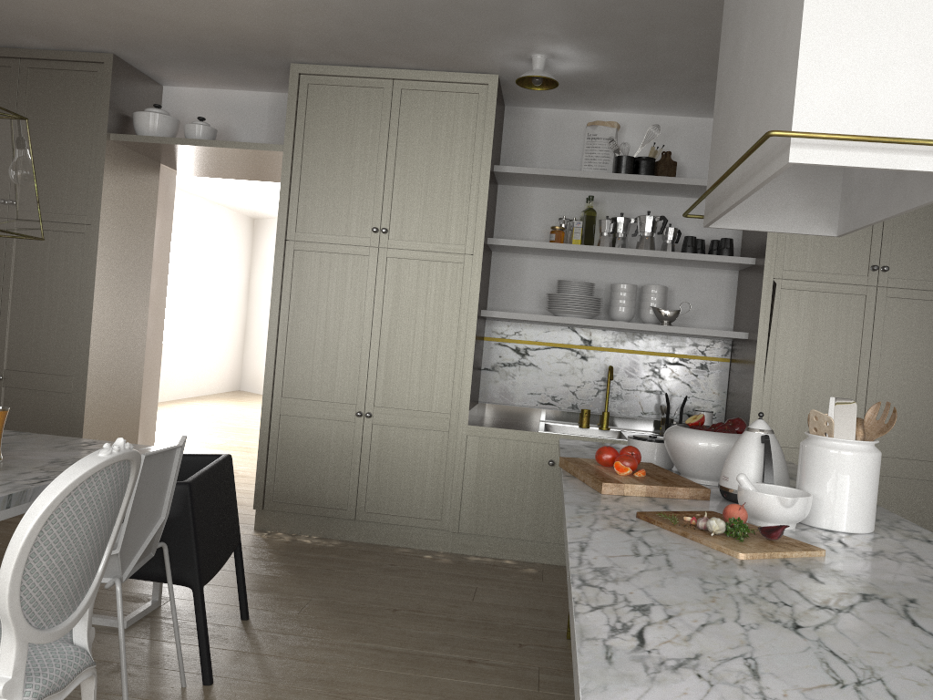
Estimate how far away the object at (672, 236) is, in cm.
423.3
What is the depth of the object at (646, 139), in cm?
416.9
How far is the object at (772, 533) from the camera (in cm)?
161.9
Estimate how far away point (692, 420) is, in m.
4.102
